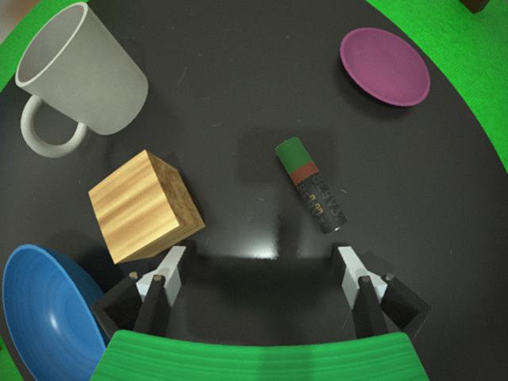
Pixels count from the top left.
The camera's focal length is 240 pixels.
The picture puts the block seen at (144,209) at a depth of 12.1 cm.
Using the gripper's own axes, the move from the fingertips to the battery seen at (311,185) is 3.0 cm to the right, 4.5 cm up and 1.4 cm forward.
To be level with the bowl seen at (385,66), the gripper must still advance 7.5 cm.
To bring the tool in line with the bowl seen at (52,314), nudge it left.
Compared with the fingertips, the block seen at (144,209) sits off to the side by 6.5 cm to the left.
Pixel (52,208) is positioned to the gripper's left.
